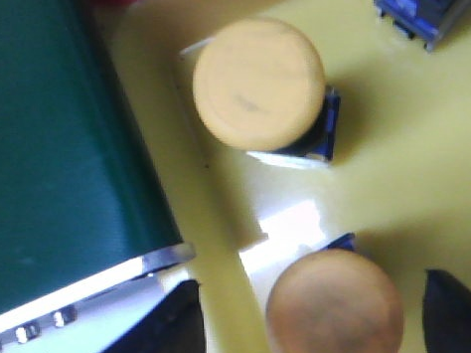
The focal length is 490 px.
Along the gripper's pointing axis, does a displacement of 1.8 centimetres bring the fingertips beyond the plane level with the yellow button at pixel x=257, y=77? Return a boolean.
False
Does the yellow button lie to the right of the claw here? Return a boolean.
False
